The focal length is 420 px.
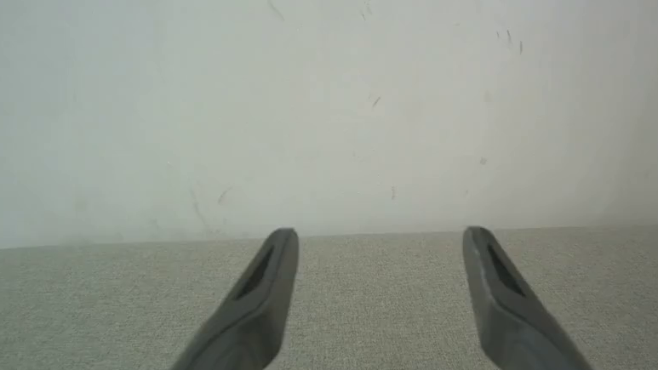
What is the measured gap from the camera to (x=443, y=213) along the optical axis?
0.598 meters

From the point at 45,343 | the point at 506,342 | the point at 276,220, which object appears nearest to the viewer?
the point at 506,342

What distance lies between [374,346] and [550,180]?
1.396ft

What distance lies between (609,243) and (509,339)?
43.4 centimetres

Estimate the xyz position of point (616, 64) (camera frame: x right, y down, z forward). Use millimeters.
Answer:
(378, -163, 502)

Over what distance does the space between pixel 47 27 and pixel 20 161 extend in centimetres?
17.7

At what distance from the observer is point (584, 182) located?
57.3 centimetres

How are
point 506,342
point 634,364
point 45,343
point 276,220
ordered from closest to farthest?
point 506,342 → point 634,364 → point 45,343 → point 276,220

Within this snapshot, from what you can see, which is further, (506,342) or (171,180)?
(171,180)

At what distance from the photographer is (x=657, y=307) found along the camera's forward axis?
12.00 inches

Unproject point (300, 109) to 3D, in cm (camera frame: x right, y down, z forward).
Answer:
(-3.3, -9.4, 53.8)

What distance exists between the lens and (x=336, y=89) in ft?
1.726

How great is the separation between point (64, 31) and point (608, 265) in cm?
63.0

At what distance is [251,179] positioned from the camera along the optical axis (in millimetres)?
582

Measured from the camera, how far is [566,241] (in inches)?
16.43

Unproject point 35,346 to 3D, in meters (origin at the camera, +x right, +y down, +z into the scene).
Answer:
(-0.208, 0.116, 0.318)

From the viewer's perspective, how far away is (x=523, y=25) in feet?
1.598

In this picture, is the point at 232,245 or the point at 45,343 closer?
the point at 45,343

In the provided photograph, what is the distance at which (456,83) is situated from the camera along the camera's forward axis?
1.702 feet

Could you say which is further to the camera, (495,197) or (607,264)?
(495,197)

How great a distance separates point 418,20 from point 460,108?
121 millimetres

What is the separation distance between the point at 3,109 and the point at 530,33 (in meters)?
0.639

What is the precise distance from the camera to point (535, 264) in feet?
1.238
